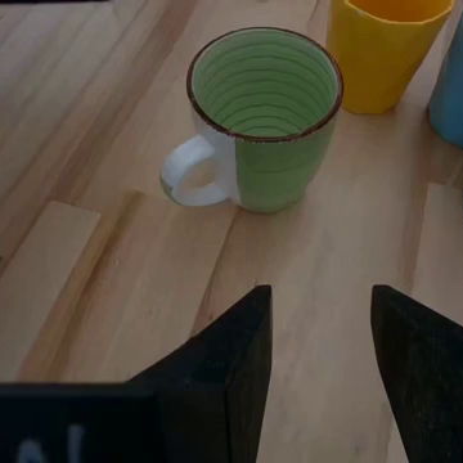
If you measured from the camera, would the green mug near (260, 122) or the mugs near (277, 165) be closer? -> the mugs
